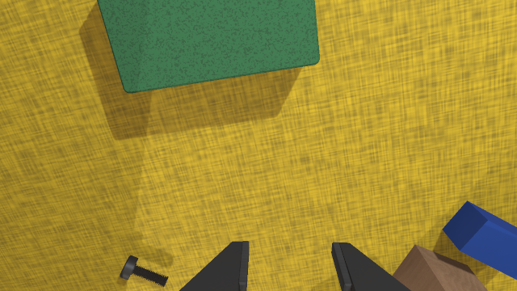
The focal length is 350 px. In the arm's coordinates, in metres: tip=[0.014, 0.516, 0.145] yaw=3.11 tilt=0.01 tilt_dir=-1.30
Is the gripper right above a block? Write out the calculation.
Block: pixel (485, 238)
Going straight down, the gripper lands at: (280, 151)
Gap right in the picture ≈ 0.121 m
Gap up in the picture ≈ -0.044 m
Picture right, in the arm's axes = (cos(yaw), sin(yaw)) = (cos(3.11), sin(3.11)) = (-1.000, 0.032)
Picture up, in the arm's axes = (-sin(yaw), cos(yaw)) = (-0.032, -1.000)
Move = gap right × picture right + gap up × picture up = 0.121 × (-1.000, 0.032) + (-0.044) × (-0.032, -1.000) = (-0.120, 0.048) m
Target = tip + move = (0.014, 0.516) + (-0.120, 0.048) = (-0.106, 0.564) m
Length of the move = √((-0.120)² + 0.048²) = 0.129 m
Lined up (within 0.02 m)? 0.129 ≥ 0.02, so no
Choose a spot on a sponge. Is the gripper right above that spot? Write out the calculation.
Sponge: pixel (207, 40)
Going straight down, the gripper lands at: (280, 151)
Gap right in the picture ≈ -0.035 m
Gap up in the picture ≈ 0.068 m
Picture right, in the arm's axes = (cos(yaw), sin(yaw)) = (cos(3.11), sin(3.11)) = (-1.000, 0.032)
Picture up, in the arm's axes = (-sin(yaw), cos(yaw)) = (-0.032, -1.000)
Move = gap right × picture right + gap up × picture up = -0.035 × (-1.000, 0.032) + 0.068 × (-0.032, -1.000) = (0.033, -0.069) m
Target = tip + move = (0.014, 0.516) + (0.033, -0.069) = (0.047, 0.447) m
Length of the move = √(0.033² + (-0.069)²) = 0.076 m
Lined up (within 0.02 m)? 0.076 ≥ 0.02, so no
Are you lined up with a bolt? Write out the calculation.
Bolt: pixel (141, 272)
Going straight down, the gripper lands at: (280, 151)
Gap right in the picture ≈ -0.091 m
Gap up in the picture ≈ -0.086 m
Picture right, in the arm's axes = (cos(yaw), sin(yaw)) = (cos(3.11), sin(3.11)) = (-1.000, 0.032)
Picture up, in the arm's axes = (-sin(yaw), cos(yaw)) = (-0.032, -1.000)
Move = gap right × picture right + gap up × picture up = -0.091 × (-1.000, 0.032) + (-0.086) × (-0.032, -1.000) = (0.094, 0.083) m
Target = tip + move = (0.014, 0.516) + (0.094, 0.083) = (0.108, 0.599) m
Length of the move = √(0.094² + 0.083²) = 0.125 m
Lined up (within 0.02 m)? 0.125 ≥ 0.02, so no
